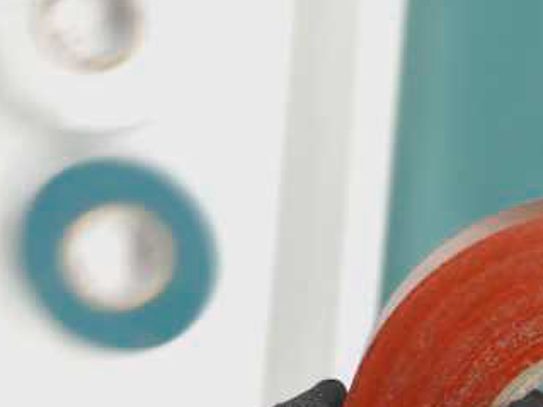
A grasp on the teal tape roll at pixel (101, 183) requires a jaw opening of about 7 centimeters.
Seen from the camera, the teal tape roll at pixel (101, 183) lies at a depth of 38 centimeters.
